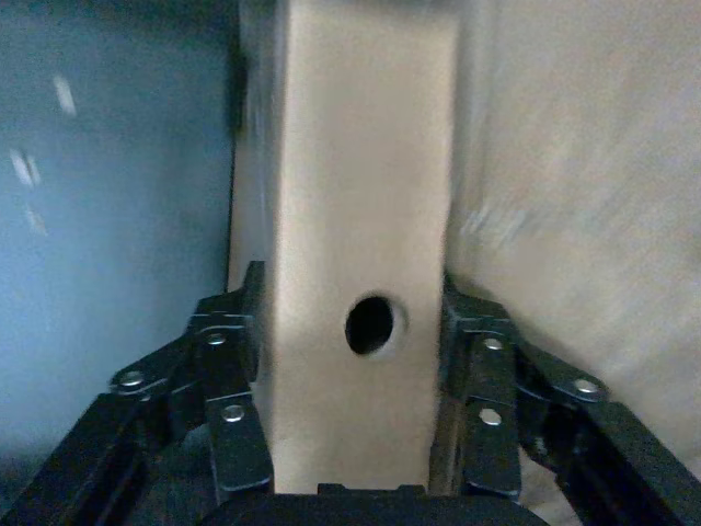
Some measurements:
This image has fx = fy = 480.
The distance between the lens and the surface at [73, 461] is 8 cm.
The distance between the lens and the surface at [486, 374] is 11 cm.
The distance between the lens and the surface at [67, 185] is 19 cm.
The distance between the lens and the surface at [136, 284] is 21 cm.
The distance between the lens and the surface at [103, 212] is 20 cm.
The distance between the lens and the surface at [11, 312] is 19 cm.
Measured from the camera, the surface at [85, 197] is 19 cm away.
